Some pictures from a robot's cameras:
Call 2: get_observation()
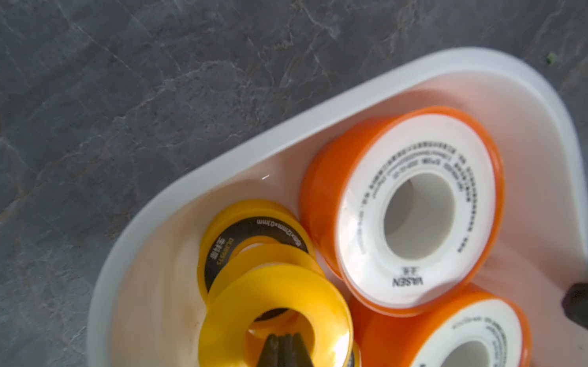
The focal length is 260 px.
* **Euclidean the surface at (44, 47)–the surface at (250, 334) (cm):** 14
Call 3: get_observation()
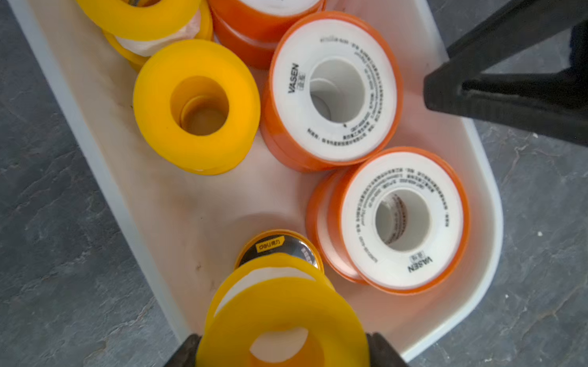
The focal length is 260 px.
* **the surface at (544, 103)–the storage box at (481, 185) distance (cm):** 4
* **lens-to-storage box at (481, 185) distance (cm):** 14
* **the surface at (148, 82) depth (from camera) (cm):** 12
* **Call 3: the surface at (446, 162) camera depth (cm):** 14
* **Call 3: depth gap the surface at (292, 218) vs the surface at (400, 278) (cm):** 4
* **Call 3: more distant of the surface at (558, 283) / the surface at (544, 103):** surface at (558, 283)
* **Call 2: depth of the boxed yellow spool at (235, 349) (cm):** 9
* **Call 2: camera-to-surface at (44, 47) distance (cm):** 11
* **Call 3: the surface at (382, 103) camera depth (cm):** 14
